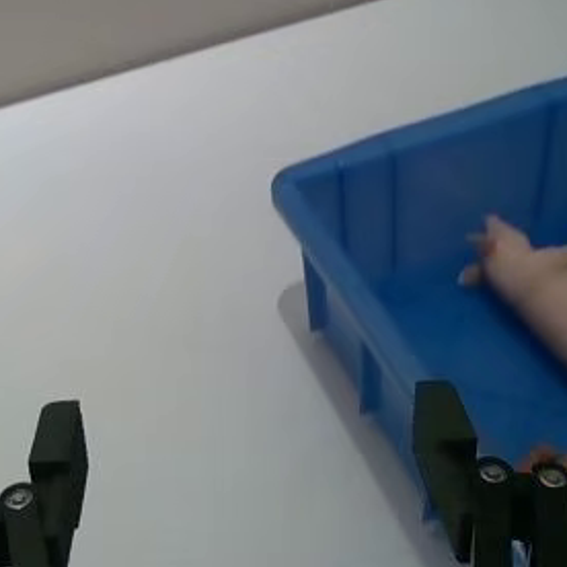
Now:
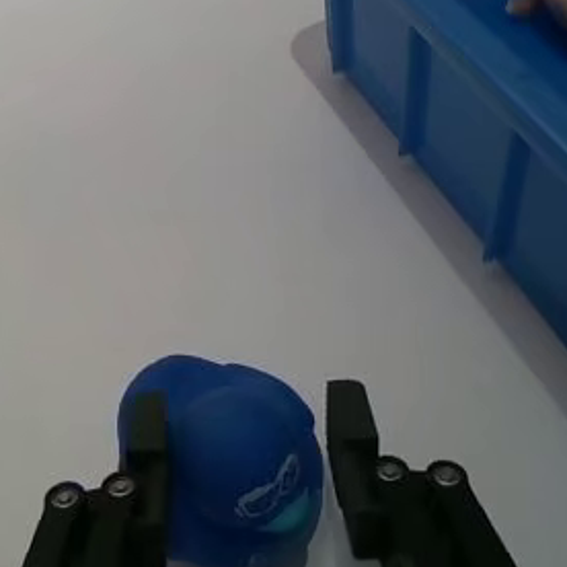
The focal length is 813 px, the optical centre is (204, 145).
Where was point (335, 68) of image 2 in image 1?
[313, 328]
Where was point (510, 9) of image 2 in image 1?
[461, 281]
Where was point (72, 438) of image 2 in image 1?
out of view
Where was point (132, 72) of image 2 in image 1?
[142, 319]
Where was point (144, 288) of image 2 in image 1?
[139, 527]
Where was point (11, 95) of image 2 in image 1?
[40, 335]
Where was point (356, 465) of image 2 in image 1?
on the gripper
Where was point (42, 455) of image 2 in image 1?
out of view
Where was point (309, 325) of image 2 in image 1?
out of view
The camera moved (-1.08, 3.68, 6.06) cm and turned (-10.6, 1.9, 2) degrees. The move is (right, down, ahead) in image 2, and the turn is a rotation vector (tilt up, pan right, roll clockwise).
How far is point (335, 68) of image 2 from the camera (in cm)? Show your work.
Same point in image 1: (313, 328)
Lens distortion: small
Corrected for the turn = (313, 328) rotated by (10.6, -1.9, -2) degrees = (287, 171)
Parallax in y = 171 - 68 = 103 px
Pixels from centre = 171 - 145 = 26 px
Depth = (focal length × move down - pixels from centre × move ahead) / parallax = (813 × 3.68 - 26 × 6.06) / 103 = (2991.84 - 157.56) / 103 = 2834.28 / 103 = 27.5 cm
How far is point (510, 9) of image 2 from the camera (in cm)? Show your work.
Same point in image 1: (461, 281)
Lens distortion: small
Corrected for the turn = (461, 281) rotated by (10.6, -1.9, -2) degrees = (430, 120)
Parallax in y = 120 - 9 = 111 px
Pixels from centre = 120 - 145 = -25 px
Depth = (focal length × move down - pixels from centre × move ahead) / parallax = (813 × 3.68 - (-25) × 6.06) / 111 = (2991.84 - (-151.5)) / 111 = 3143.34 / 111 = 28.3 cm
